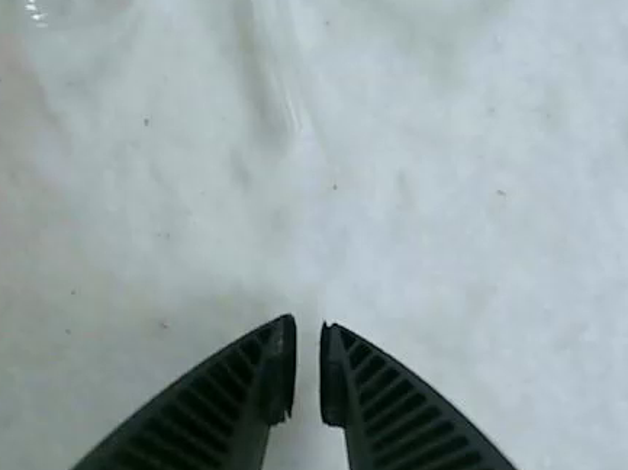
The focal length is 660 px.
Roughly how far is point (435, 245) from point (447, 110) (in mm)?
44

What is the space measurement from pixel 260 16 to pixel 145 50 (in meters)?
0.04

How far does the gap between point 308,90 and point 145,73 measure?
0.155 ft

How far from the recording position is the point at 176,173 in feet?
0.63

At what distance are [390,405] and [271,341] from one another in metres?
0.03

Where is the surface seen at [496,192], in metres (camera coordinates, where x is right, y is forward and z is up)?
(0.057, 0.207, 0.013)

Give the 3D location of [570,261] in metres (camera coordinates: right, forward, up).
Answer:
(0.080, 0.206, -0.008)

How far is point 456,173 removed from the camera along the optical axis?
206 mm

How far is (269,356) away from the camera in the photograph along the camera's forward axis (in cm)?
12.5

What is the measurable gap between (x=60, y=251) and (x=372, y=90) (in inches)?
4.06

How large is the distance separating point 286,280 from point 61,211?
0.07 meters

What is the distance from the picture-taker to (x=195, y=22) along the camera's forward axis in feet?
0.64

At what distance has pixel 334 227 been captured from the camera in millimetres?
194

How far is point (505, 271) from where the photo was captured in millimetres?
203

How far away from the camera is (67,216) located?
18.3 centimetres

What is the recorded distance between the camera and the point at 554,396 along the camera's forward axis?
0.650 ft

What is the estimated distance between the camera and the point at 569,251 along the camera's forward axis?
0.21m

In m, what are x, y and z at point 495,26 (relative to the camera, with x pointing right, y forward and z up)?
(0.059, 0.218, 0.067)
